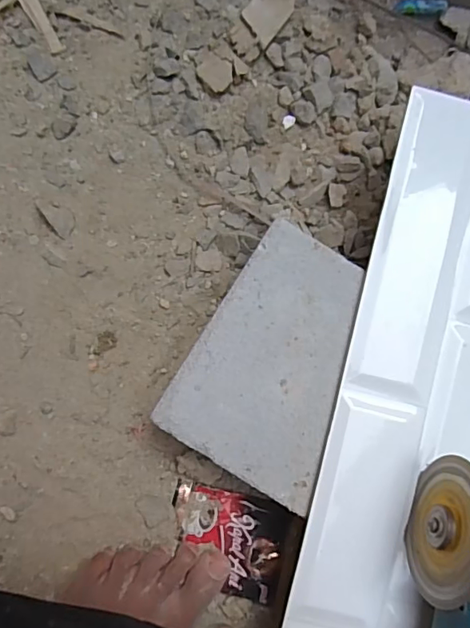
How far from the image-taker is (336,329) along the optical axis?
1.352 ft

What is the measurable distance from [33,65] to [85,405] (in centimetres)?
32.0

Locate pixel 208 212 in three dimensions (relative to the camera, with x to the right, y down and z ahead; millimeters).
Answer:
(-26, -98, 488)

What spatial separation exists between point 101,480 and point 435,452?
0.288 m

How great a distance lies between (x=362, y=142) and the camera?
521 mm

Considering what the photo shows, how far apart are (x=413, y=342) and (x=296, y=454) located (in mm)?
132

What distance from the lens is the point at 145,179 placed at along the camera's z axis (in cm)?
48.4

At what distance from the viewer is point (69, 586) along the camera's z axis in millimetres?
433

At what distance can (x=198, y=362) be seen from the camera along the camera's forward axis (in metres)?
0.402

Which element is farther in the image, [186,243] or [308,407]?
[186,243]

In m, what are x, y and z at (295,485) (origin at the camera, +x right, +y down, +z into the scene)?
(0.048, 0.138, 0.401)

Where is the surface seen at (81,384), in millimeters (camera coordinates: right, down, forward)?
(-139, 64, 450)

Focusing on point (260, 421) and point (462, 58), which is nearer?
point (260, 421)

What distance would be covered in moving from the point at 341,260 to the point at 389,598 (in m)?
0.273

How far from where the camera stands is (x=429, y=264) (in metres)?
0.413

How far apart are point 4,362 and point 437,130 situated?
417 millimetres

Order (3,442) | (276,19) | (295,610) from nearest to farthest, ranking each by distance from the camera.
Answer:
(295,610) → (3,442) → (276,19)

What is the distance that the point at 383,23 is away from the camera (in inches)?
21.73

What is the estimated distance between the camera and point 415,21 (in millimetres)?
548

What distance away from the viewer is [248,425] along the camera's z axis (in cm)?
40.2

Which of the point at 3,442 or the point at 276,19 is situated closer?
the point at 3,442

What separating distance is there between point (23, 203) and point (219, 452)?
280mm

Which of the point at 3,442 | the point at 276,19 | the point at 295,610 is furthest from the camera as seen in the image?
the point at 276,19
